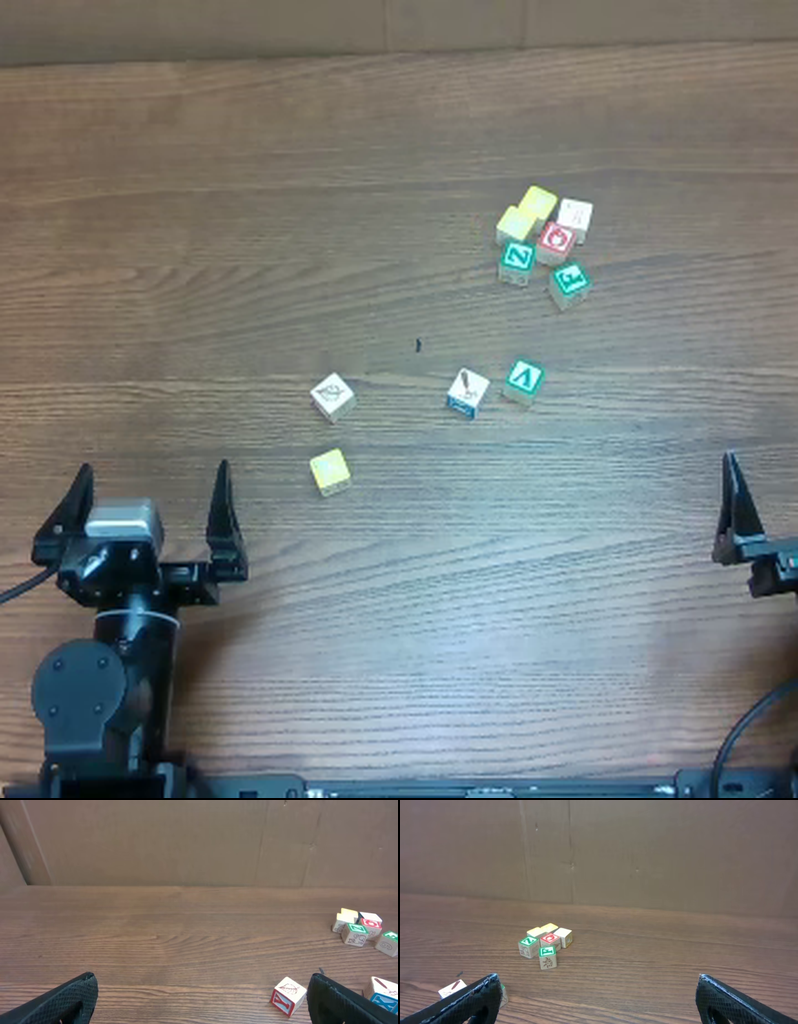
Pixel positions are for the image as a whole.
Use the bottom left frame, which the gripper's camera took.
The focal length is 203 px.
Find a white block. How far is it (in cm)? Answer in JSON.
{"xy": [288, 995], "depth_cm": 24.9}
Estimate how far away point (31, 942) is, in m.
0.380
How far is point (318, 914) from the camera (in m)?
0.480
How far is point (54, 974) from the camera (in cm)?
31.3
